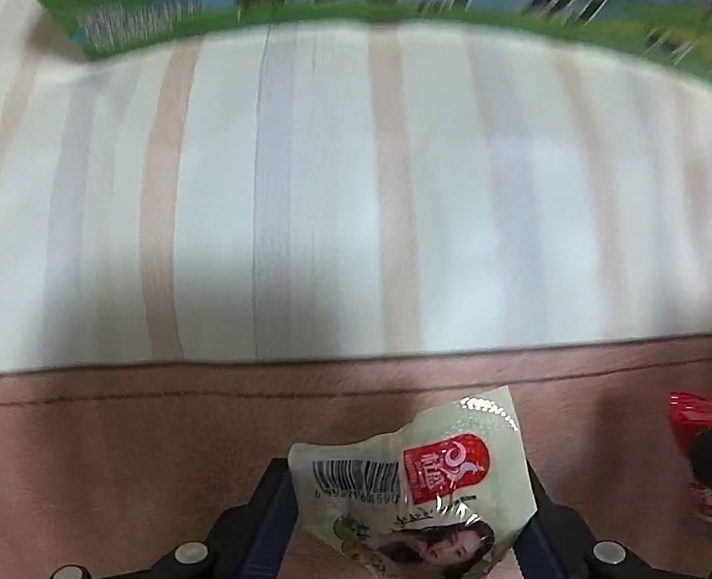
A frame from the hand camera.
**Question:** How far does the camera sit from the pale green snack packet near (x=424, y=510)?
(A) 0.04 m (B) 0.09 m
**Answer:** (B)

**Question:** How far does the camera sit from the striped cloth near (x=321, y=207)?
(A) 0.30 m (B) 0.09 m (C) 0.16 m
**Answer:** (C)

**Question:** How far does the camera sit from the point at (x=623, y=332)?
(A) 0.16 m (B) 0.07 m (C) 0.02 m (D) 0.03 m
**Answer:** (A)

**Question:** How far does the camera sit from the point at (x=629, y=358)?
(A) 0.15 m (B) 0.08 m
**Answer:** (A)

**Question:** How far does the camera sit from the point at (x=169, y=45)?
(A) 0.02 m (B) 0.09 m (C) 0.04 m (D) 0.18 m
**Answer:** (D)

